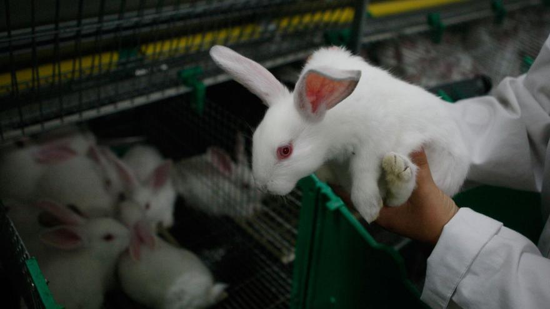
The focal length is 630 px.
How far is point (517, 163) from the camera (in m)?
0.859
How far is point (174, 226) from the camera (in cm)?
133.2
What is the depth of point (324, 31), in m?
1.302
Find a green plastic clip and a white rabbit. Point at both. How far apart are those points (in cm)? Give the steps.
Green plastic clip: pixel (195, 87), depth ≈ 105.9 cm
White rabbit: pixel (349, 128), depth ≈ 71.9 cm
Difference across the image ≈ 23.6 cm
Depth difference = 105.9 - 71.9 = 34.0 cm
Distance = √(difference across the image² + depth difference²) = √(23.6² + 34.0²) = 41.4 cm
